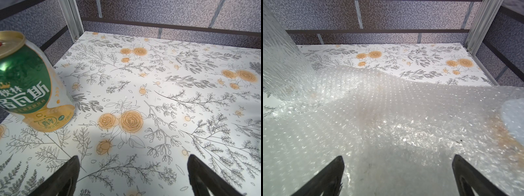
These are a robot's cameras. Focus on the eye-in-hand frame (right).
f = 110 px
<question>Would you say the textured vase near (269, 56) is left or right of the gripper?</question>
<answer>Left, no doubt.</answer>
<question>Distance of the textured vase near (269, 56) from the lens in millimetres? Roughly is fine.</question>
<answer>The camera is 170 millimeters from the textured vase near (269, 56).</answer>
